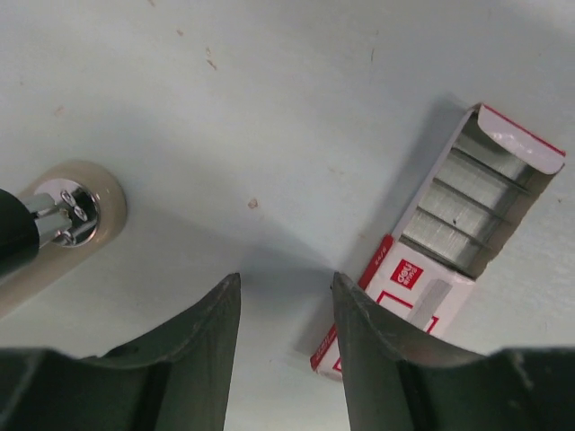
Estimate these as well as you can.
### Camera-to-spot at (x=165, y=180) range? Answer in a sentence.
I'd say 15.1 cm.

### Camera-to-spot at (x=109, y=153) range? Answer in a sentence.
I'd say 14.8 cm.

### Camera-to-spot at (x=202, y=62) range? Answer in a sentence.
I'd say 13.8 cm.

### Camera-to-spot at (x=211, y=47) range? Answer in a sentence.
I'd say 13.7 cm.

